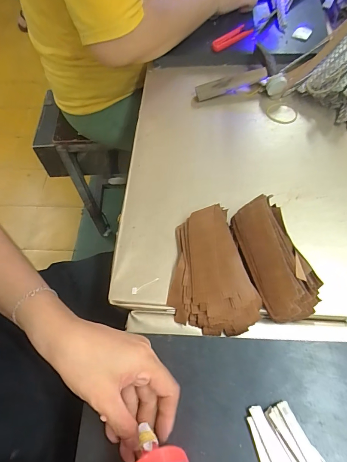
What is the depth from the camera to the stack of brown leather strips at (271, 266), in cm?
35.1
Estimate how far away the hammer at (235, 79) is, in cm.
51.5
